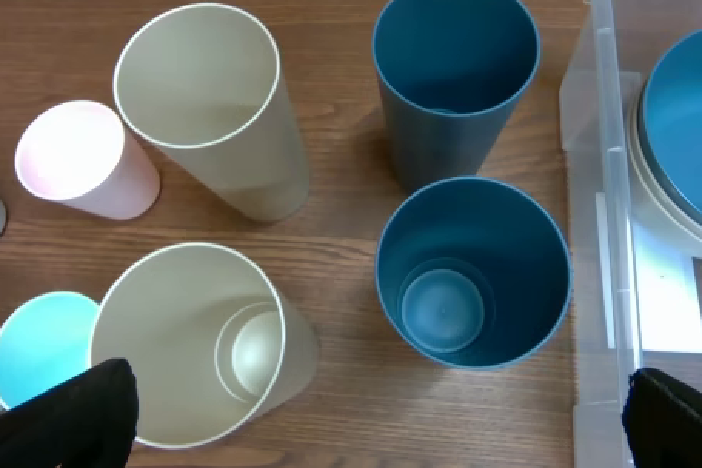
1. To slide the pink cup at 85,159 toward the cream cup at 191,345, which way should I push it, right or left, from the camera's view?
right
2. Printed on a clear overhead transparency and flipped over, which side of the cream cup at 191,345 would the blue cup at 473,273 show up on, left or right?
left
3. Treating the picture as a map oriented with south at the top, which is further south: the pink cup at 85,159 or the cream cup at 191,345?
the pink cup
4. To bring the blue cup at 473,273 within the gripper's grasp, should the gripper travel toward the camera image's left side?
no
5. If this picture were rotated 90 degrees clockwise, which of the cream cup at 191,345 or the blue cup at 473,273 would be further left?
the cream cup
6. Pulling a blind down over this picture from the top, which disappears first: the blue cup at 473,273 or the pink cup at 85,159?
the pink cup
